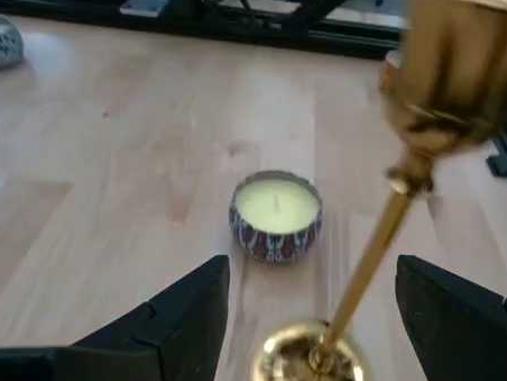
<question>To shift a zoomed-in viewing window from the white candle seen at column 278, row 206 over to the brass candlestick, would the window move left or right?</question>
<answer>right</answer>
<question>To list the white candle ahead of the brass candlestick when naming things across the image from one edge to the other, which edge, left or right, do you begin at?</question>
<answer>left</answer>
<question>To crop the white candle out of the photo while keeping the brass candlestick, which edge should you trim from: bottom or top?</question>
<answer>bottom</answer>
